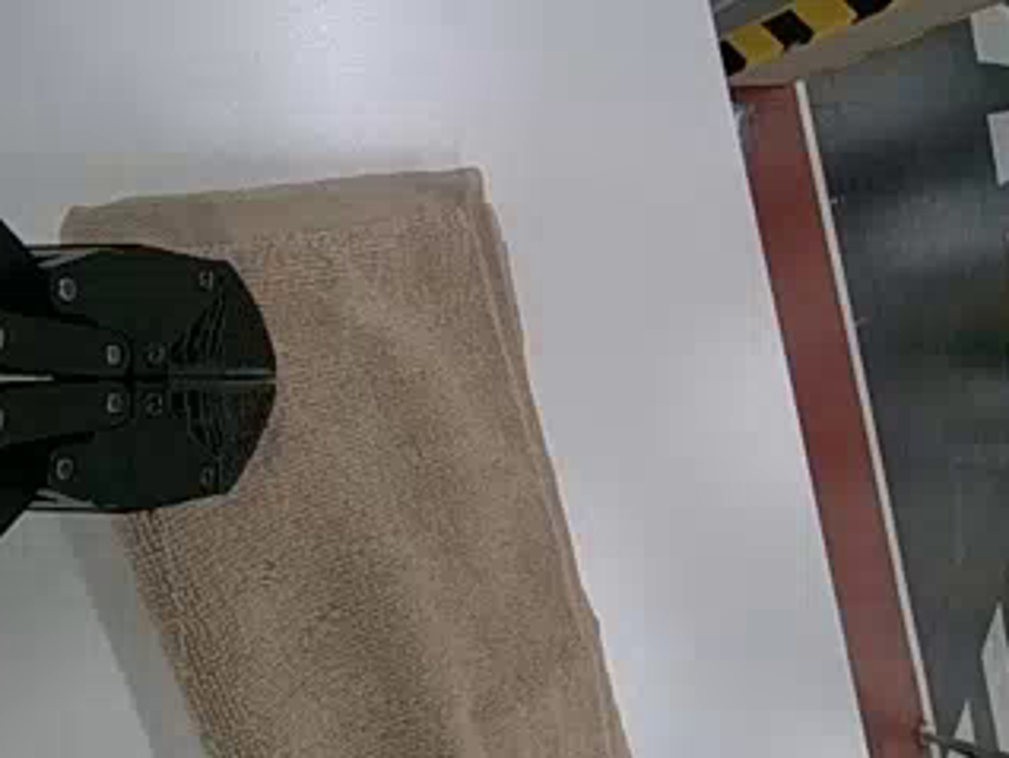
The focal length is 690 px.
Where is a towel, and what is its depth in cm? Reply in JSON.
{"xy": [366, 601], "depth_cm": 22.4}
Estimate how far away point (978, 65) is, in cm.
520.3
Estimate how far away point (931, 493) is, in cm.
342.7
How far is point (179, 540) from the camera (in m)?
0.193
